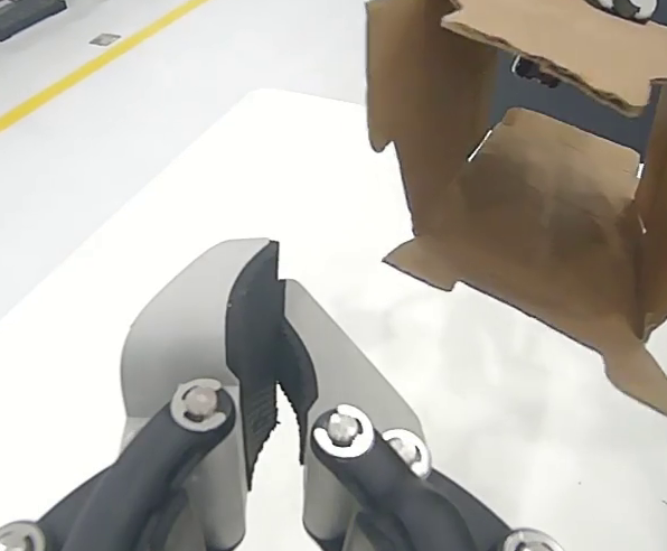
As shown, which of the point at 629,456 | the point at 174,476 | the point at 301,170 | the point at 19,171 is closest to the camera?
the point at 174,476

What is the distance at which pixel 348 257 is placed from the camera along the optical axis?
0.526 m

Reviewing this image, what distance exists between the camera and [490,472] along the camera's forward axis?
379 mm

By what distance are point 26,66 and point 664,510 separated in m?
2.708

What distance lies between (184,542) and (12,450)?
0.382 metres

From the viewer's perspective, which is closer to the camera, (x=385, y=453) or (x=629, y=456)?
(x=385, y=453)

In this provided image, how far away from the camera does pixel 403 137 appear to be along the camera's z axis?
0.542ft

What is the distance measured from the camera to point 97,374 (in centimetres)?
42.9

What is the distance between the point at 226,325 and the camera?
0.333 ft

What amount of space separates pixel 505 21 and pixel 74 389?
0.407 m

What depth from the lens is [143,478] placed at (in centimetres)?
7.6

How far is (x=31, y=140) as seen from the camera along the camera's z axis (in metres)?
1.856

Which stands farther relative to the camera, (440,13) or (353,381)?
(440,13)

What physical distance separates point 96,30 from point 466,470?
9.249 ft

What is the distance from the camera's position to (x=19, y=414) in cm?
40.0

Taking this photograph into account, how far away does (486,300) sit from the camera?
0.489 meters

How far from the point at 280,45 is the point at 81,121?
960 mm

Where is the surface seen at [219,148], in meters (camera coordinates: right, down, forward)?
(-0.141, -0.158, 0.658)

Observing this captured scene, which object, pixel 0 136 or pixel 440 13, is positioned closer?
pixel 440 13

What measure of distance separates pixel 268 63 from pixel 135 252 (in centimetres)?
196.3

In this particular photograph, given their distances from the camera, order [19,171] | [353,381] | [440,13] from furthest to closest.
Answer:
1. [19,171]
2. [440,13]
3. [353,381]

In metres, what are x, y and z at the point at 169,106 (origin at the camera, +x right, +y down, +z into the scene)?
(-0.630, -0.652, 2.018)

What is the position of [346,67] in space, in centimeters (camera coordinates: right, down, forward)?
(5.2, -86.2, 225.5)
